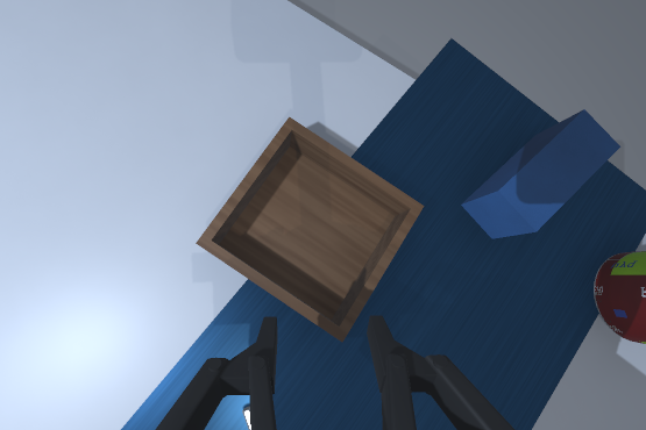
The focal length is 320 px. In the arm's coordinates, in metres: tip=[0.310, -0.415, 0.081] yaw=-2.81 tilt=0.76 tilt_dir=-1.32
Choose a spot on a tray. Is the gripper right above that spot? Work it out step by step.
Tray: at (312, 228)
Going straight down, the gripper lands at: (308, 310)
Offset right in the picture: about 0.007 m
Offset up in the picture: about 0.053 m
Picture right, in the arm's axes = (cos(yaw), sin(yaw)) = (cos(-2.81), sin(-2.81)) = (-0.946, -0.326)
Picture up, in the arm's axes = (-sin(yaw), cos(yaw)) = (0.326, -0.946)
Move = offset right * picture right + offset up * picture up = 0.007 * (-0.946, -0.326) + 0.053 * (0.326, -0.946) = (0.011, -0.052) m
Target = tip + move = (0.310, -0.415) + (0.011, -0.052) = (0.321, -0.467) m
Length of the move = sqrt(0.011^2 + (-0.052)^2) = 0.053 m
Lined up (within 0.02 m)? 0.053 >= 0.02, so no
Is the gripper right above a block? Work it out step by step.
Block: at (540, 177)
Going straight down, the gripper lands at: (308, 310)
Offset right in the picture: about 0.151 m
Offset up in the picture: about 0.081 m
Picture right, in the arm's axes = (cos(yaw), sin(yaw)) = (cos(-2.81), sin(-2.81)) = (-0.946, -0.326)
Picture up, in the arm's axes = (-sin(yaw), cos(yaw)) = (0.326, -0.946)
Move = offset right * picture right + offset up * picture up = 0.151 * (-0.946, -0.326) + 0.081 * (0.326, -0.946) = (-0.116, -0.126) m
Target = tip + move = (0.310, -0.415) + (-0.116, -0.126) = (0.194, -0.541) m
Length of the move = sqrt((-0.116)^2 + (-0.126)^2) = 0.171 m
Lined up (within 0.02 m)? 0.171 >= 0.02, so no
